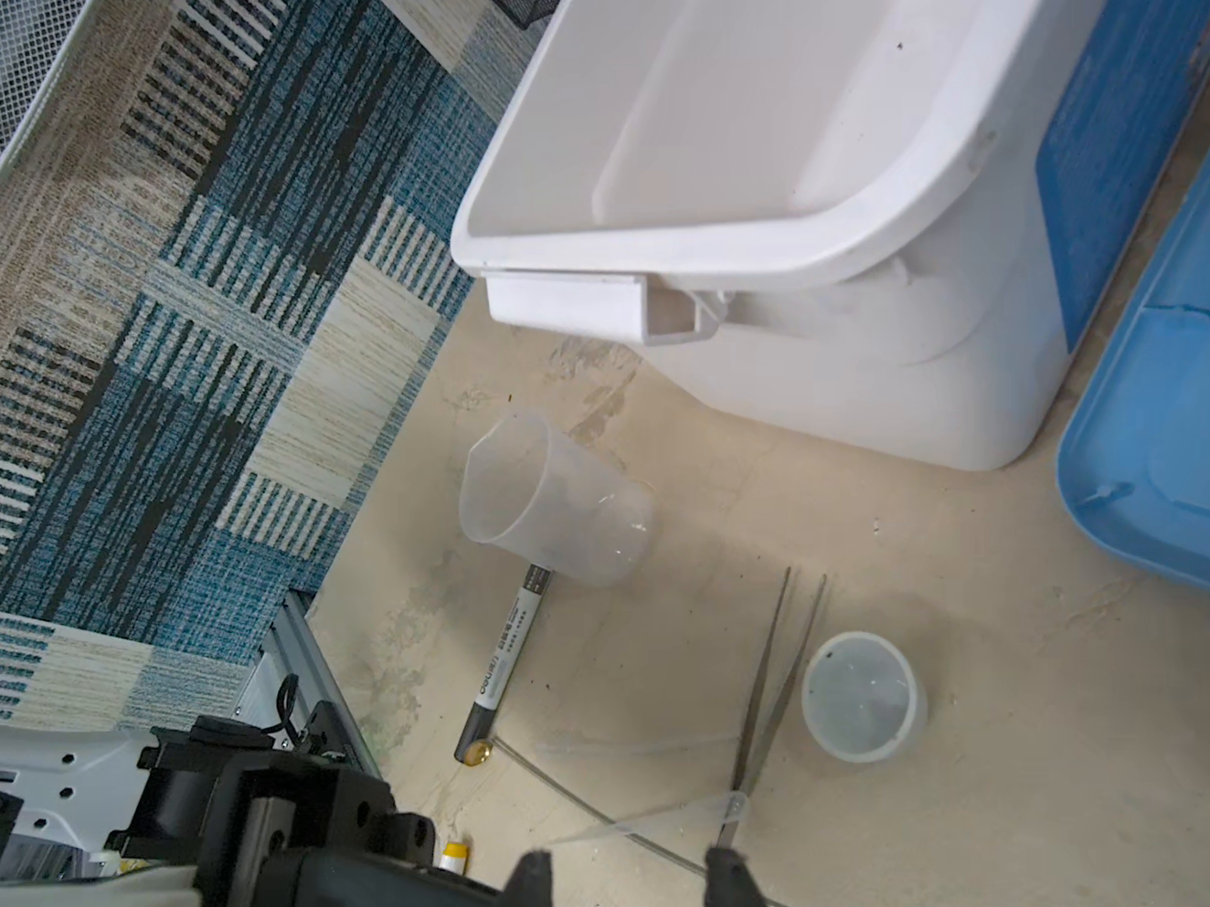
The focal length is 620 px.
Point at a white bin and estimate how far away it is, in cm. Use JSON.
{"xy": [763, 180], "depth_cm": 37.1}
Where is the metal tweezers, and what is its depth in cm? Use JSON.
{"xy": [751, 747], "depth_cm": 29.4}
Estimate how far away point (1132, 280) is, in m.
0.253
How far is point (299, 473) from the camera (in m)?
0.718
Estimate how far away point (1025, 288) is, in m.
0.191
